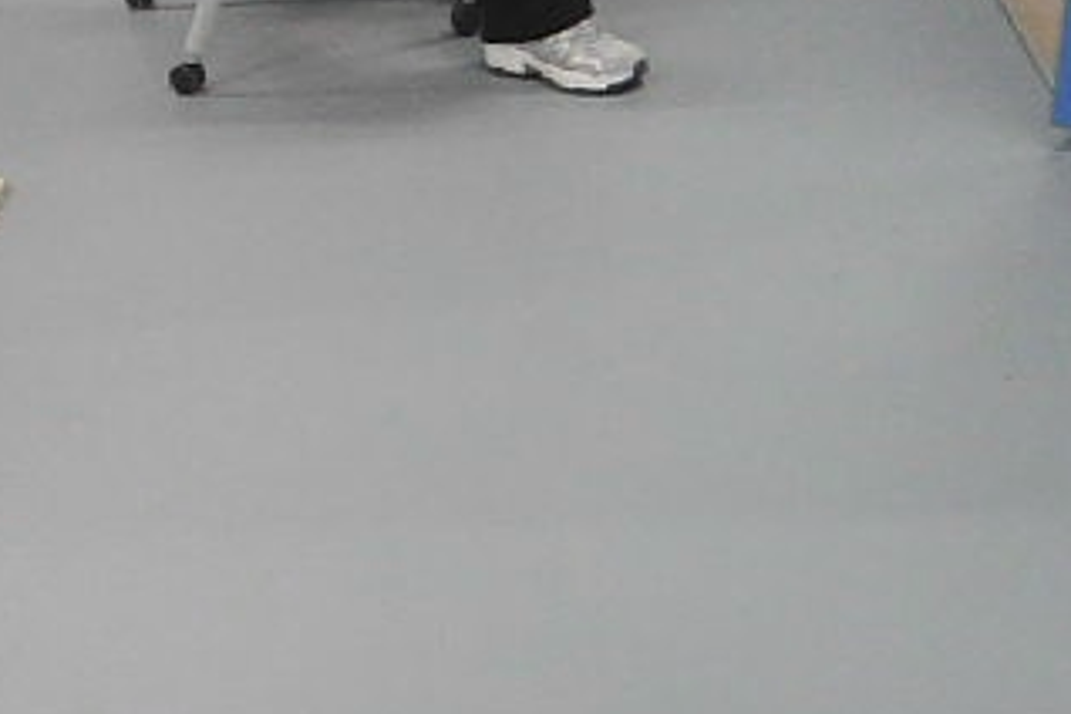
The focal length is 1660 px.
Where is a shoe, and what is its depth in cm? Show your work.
Position in the image: (577, 58)
Edge pixels: (486, 55), (644, 55)
Apparent size = 644 - 486 = 158 px
True size ~ 26.3 cm
Depth = focal length * true size / apparent size = 1660 * 26.3 / 158 = 276.3 cm
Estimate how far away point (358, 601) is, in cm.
158.9
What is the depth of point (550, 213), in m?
2.255
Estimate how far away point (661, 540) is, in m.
1.629
